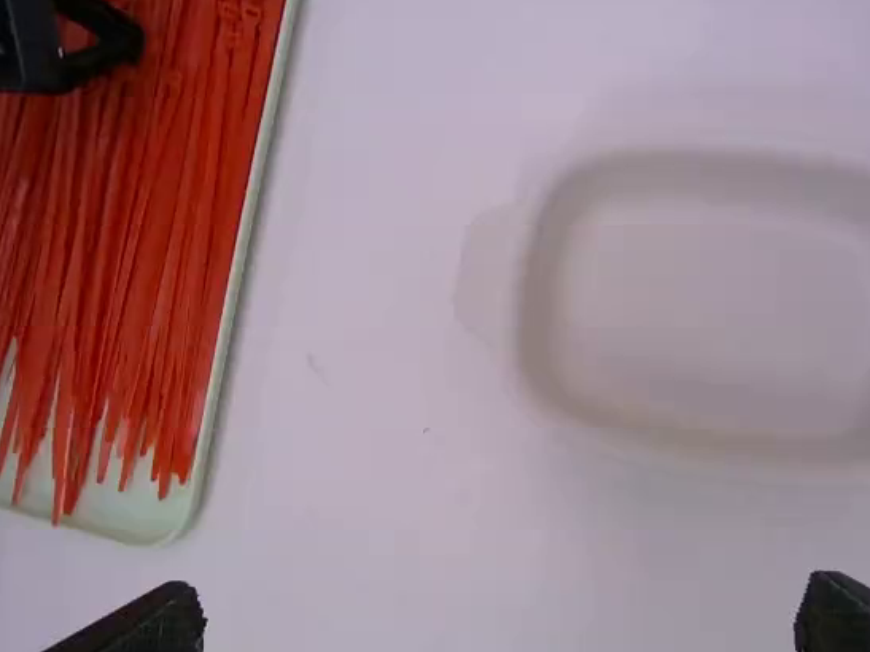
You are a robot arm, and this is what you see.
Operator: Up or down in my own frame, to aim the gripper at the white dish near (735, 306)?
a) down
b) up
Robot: a)
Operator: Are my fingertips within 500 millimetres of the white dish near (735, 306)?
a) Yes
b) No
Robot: a)
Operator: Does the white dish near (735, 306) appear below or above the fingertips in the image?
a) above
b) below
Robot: a)
